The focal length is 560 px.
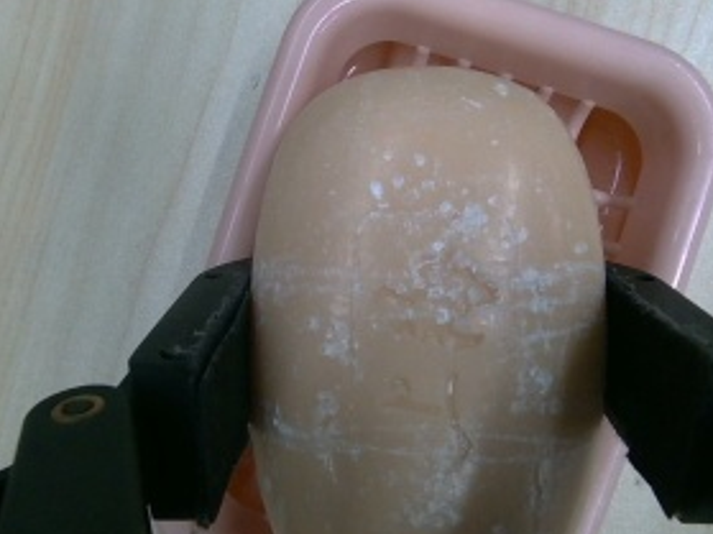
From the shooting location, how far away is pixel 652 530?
13.3 centimetres

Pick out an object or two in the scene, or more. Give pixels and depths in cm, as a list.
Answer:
- beige oval soap bar [433, 328]: 7.5 cm
- pink soap dish [675, 98]: 9.7 cm

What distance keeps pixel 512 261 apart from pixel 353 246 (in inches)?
0.86

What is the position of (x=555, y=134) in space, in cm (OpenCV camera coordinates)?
(3.0, -2.0, 8.3)

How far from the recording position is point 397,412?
0.246 ft

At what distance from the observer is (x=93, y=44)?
136 millimetres

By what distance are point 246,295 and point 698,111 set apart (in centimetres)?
8.5

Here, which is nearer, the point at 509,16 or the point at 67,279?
the point at 509,16

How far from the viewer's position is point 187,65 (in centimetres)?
13.5

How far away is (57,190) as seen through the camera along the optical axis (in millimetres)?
138

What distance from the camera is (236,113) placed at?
0.442 ft

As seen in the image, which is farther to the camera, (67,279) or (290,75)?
(67,279)

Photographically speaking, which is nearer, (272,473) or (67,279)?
(272,473)

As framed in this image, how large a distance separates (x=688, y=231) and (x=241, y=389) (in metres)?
0.083

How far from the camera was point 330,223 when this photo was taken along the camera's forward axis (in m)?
0.077

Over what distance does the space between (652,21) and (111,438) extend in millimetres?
141

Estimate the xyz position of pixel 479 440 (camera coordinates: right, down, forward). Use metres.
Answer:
(0.017, 0.024, 0.075)

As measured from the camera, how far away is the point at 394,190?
0.251ft
